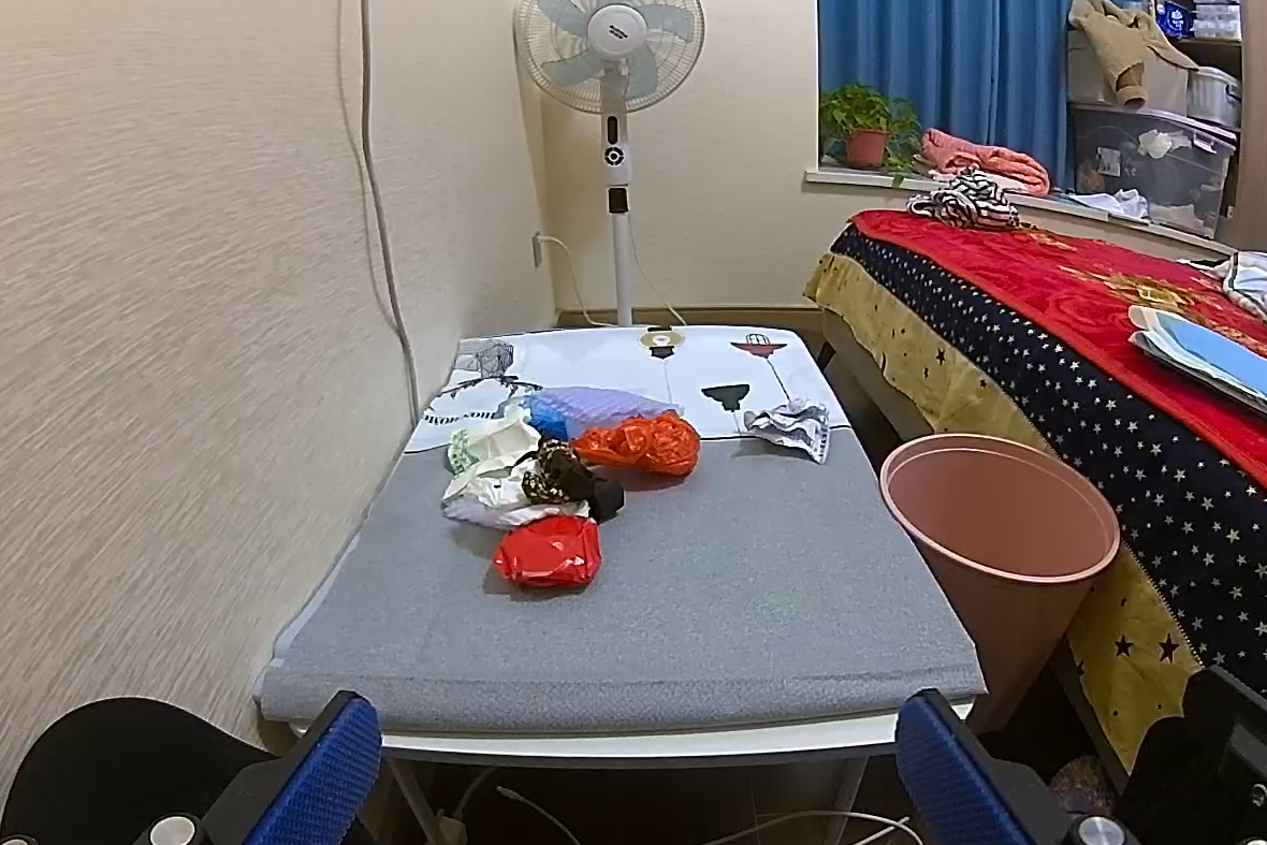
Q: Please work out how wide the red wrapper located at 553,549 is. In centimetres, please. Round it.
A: 8 centimetres
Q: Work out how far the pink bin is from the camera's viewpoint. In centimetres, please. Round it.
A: 66 centimetres
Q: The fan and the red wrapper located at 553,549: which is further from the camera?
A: The fan
